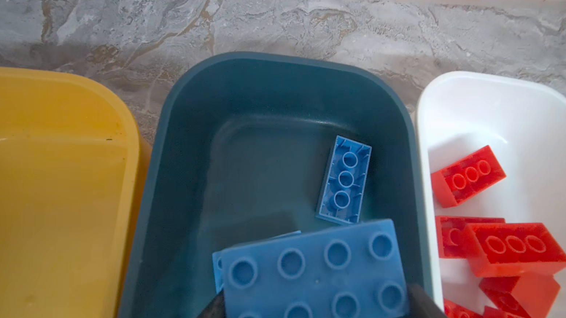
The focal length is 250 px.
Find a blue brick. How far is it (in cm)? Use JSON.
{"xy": [339, 207], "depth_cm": 18.8}
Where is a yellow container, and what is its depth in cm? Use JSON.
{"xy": [62, 151], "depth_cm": 18.5}
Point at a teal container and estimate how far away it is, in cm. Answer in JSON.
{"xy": [256, 113], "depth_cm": 21.4}
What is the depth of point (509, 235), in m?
0.189
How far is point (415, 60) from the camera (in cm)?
27.7
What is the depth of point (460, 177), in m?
0.219
